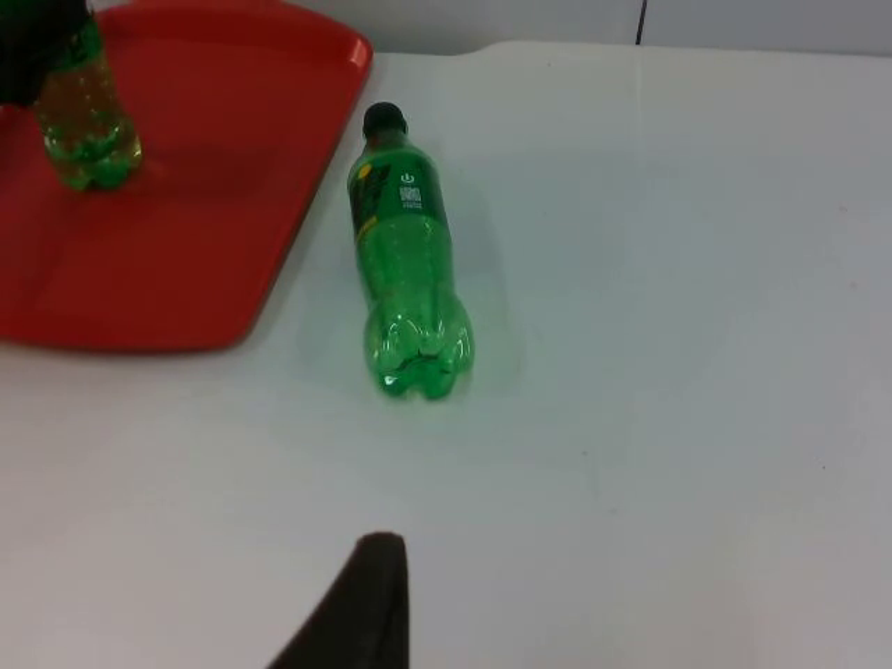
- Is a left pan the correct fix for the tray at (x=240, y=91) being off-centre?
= yes
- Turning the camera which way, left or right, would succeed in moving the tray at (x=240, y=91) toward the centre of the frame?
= left
